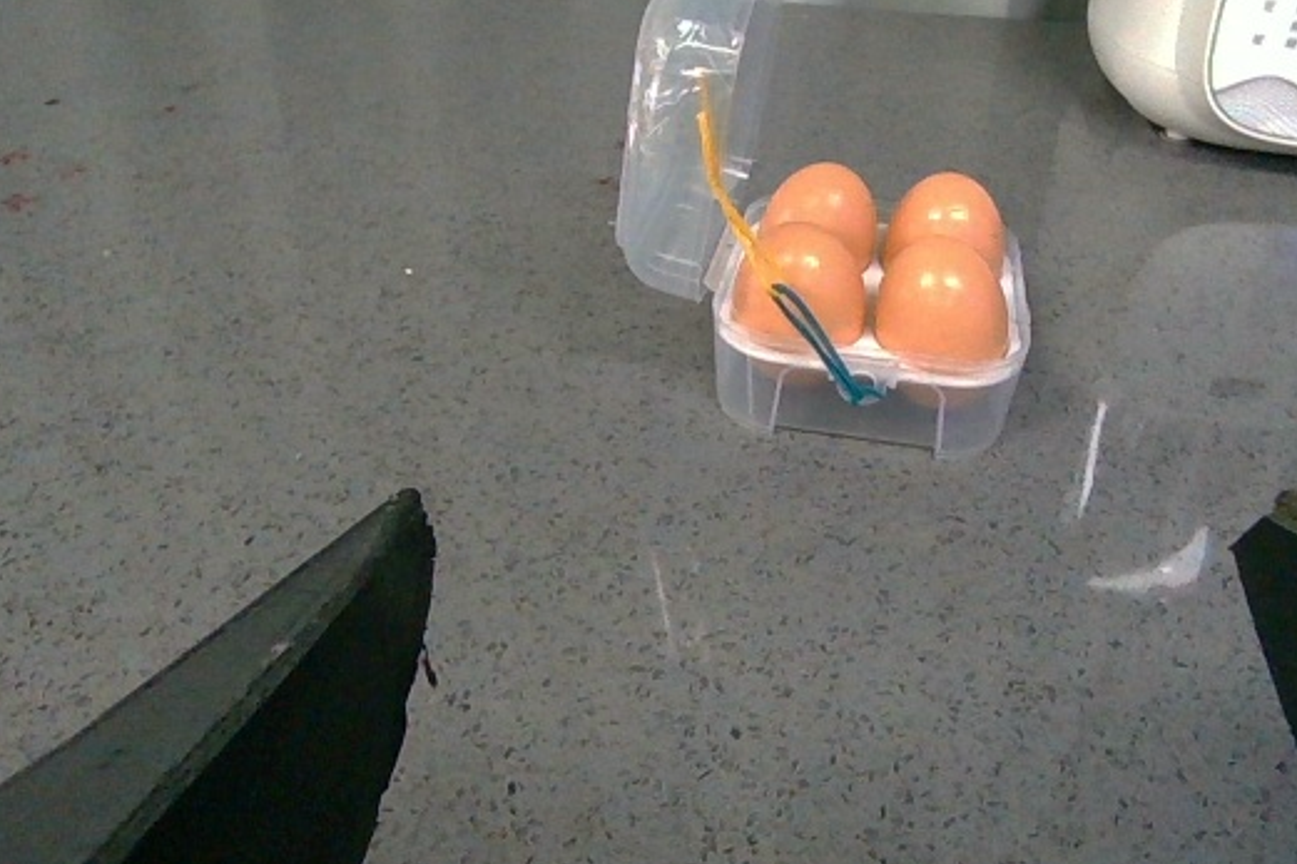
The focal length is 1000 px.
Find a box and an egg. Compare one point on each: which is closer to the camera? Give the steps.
Box: pixel (708, 28), depth: about 25.7 cm
Egg: pixel (944, 205), depth: about 32.9 cm
Compare the depths: 25.7 < 32.9
Answer: box
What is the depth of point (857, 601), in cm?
26.0
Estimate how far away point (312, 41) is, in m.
0.623
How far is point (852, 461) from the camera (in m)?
0.307
